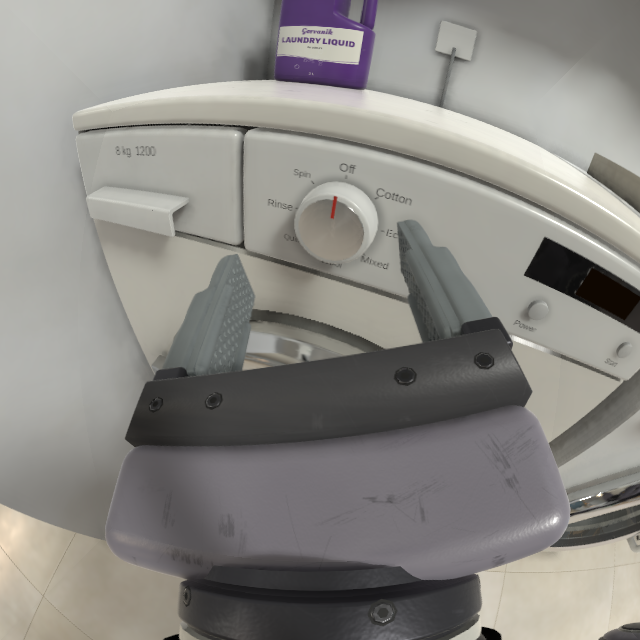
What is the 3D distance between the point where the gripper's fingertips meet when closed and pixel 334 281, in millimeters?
87

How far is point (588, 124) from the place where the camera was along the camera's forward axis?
1.336 feet

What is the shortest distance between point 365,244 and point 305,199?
45 millimetres

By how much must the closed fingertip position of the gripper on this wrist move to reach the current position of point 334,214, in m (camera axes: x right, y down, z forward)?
(0.008, -0.032, 0.021)

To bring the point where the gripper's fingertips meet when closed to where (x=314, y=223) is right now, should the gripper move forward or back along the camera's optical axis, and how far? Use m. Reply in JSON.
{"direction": "forward", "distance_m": 0.030}

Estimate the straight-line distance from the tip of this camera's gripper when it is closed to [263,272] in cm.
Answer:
11.5

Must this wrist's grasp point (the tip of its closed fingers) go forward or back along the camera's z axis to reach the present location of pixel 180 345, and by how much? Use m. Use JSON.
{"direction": "back", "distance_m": 0.050}

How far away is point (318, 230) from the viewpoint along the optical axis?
0.600 feet

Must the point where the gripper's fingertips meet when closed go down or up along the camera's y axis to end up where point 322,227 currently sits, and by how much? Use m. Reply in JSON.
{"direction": "up", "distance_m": 0.026}

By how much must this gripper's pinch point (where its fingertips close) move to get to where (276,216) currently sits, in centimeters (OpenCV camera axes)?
(-3.1, -4.4, 5.9)

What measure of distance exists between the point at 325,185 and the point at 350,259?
4.9 centimetres

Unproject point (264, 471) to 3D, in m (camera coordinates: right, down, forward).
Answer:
(-0.010, 0.028, 0.051)

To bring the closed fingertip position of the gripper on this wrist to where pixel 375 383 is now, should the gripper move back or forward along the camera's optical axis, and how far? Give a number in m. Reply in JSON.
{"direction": "back", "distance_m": 0.089}

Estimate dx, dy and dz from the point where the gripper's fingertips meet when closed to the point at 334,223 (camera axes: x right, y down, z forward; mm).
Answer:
(8, -28, 26)

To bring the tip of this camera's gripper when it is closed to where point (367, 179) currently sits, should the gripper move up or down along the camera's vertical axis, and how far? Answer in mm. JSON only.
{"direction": "up", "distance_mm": 55}

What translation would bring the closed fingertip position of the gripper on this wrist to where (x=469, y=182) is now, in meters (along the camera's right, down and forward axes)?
(0.086, -0.050, 0.002)

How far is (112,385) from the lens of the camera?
0.483m

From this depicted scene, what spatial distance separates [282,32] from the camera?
349 millimetres

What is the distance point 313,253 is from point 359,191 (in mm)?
50

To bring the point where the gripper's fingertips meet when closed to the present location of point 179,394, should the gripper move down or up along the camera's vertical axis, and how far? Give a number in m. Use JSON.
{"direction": "down", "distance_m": 0.048}
